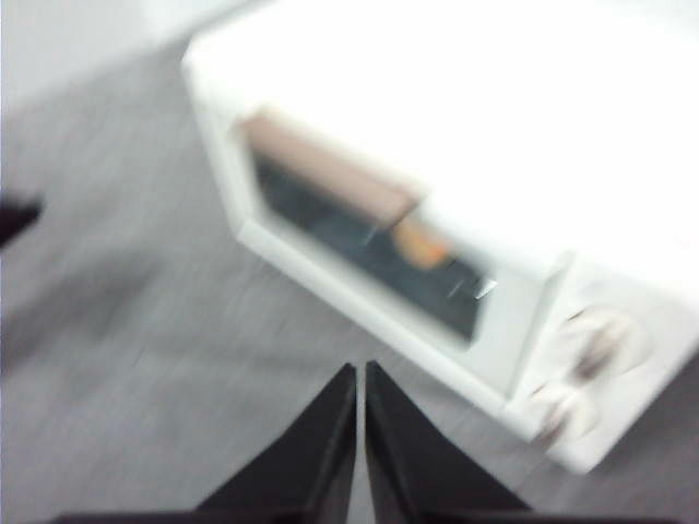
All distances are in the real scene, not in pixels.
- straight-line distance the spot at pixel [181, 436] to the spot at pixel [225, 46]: 300 mm
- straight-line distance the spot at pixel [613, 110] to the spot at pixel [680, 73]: 74 mm
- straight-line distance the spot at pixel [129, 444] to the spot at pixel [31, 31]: 614 mm
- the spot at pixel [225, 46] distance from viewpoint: 371 mm
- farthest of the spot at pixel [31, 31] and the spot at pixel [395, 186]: The spot at pixel [31, 31]
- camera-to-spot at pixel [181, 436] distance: 383 mm
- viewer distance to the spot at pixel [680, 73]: 318 mm
